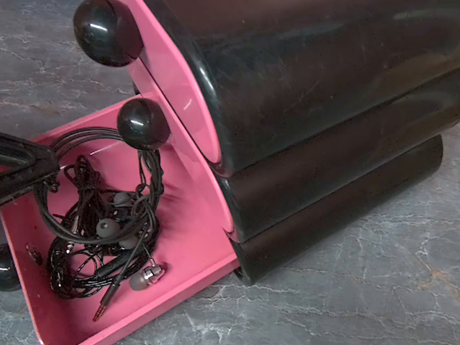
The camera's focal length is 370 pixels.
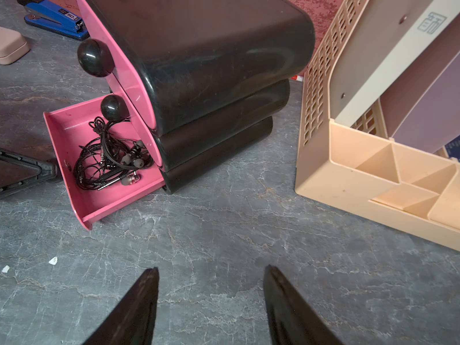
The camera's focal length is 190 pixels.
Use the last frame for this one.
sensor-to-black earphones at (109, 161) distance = 253 millimeters
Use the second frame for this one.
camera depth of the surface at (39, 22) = 391 millimeters
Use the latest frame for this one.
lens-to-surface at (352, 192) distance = 280 millimeters
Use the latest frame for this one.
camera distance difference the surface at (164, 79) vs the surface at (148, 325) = 50 millimeters
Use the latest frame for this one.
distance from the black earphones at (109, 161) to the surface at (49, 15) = 403 millimeters
